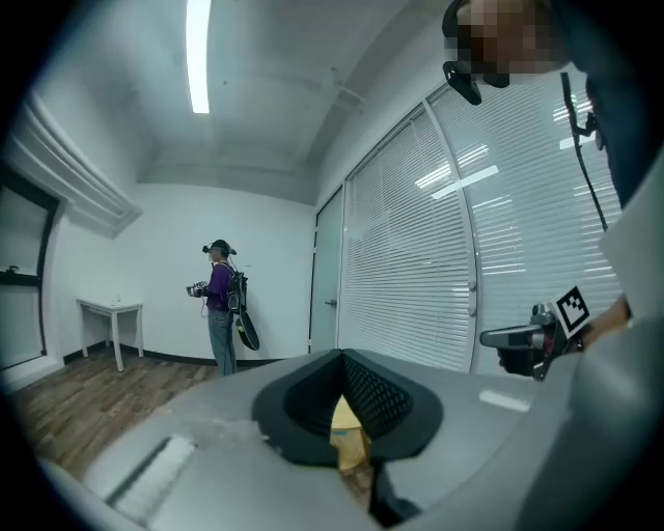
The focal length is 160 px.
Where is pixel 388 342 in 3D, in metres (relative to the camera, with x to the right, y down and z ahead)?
(0.336, 0.478, 0.897)

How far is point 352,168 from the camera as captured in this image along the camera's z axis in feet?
4.755

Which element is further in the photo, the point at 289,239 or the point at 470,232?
the point at 289,239

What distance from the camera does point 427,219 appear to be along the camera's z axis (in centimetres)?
74.6

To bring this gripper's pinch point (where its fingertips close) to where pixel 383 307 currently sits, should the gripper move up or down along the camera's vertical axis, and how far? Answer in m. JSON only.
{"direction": "down", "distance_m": 0.217}

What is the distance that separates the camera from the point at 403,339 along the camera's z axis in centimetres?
80.8

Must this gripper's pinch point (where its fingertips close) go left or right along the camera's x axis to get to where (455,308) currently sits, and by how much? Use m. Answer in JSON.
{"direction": "right", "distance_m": 0.526}

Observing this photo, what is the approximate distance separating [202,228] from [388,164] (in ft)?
7.819

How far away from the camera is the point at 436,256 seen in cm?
69.5

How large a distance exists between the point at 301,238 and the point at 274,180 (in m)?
1.085

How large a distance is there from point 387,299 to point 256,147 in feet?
10.140

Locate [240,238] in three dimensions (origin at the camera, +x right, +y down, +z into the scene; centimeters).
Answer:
(-134.0, -40.7, 200.2)

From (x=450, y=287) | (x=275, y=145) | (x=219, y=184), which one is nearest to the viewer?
(x=450, y=287)

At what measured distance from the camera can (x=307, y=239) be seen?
2.428 meters

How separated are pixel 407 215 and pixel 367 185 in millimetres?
586

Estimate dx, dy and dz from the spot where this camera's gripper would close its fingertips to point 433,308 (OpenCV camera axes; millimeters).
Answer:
(472, 152, 569)

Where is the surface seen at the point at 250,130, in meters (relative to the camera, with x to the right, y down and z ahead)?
(-1.312, -2.132, 1.797)

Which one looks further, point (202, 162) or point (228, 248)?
point (202, 162)

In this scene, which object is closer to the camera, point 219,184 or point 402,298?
point 402,298

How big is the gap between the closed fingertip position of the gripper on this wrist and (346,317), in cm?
132.4

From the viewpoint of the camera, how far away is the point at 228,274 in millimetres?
1381

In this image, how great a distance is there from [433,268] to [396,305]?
314mm

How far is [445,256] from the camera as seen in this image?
0.649 metres

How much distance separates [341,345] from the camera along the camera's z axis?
4.490 feet

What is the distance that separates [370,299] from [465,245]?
2.318 feet

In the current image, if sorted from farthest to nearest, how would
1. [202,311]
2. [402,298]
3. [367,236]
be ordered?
[202,311] → [367,236] → [402,298]

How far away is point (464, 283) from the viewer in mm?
558
